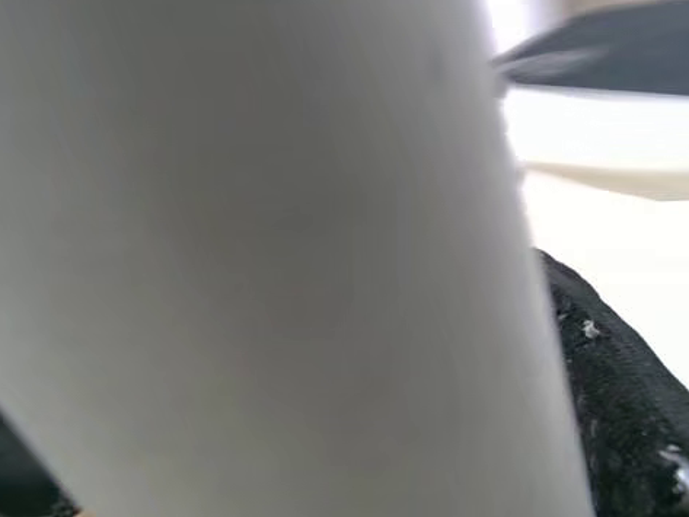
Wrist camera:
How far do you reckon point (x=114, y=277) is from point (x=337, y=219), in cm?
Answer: Approximately 1.9 cm
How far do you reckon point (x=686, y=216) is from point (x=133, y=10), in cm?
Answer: Approximately 31.2 cm
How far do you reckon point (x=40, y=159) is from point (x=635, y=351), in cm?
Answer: Approximately 6.3 cm
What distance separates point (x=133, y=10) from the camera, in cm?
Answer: Approximately 4.3 cm
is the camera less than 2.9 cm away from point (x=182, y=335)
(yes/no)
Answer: No
